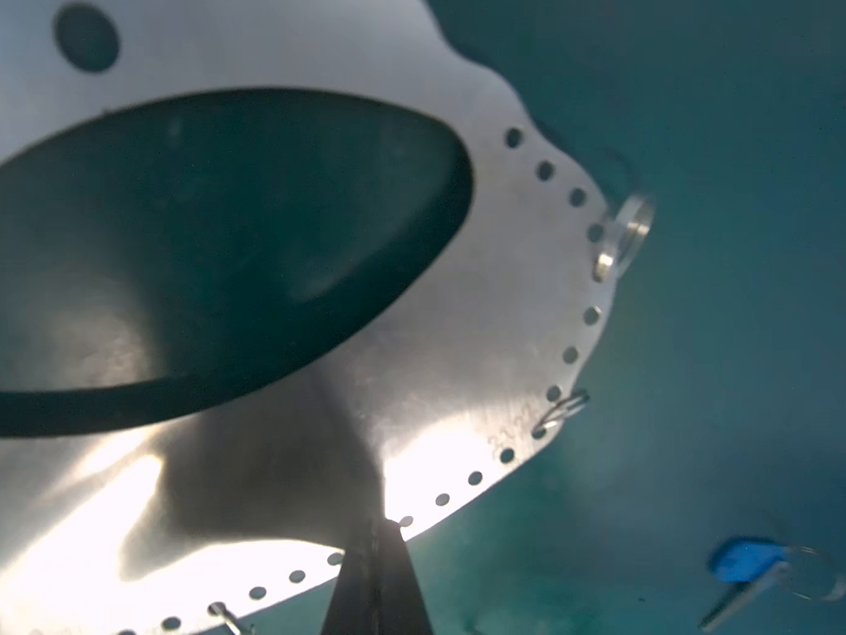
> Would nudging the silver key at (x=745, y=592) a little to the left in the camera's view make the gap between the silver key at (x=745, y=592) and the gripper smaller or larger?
Smaller.
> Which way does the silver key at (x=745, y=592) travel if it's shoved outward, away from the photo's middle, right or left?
Right.
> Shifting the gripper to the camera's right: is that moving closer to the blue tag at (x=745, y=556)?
Yes.
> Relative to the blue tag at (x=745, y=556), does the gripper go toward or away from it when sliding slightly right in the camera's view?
Toward.
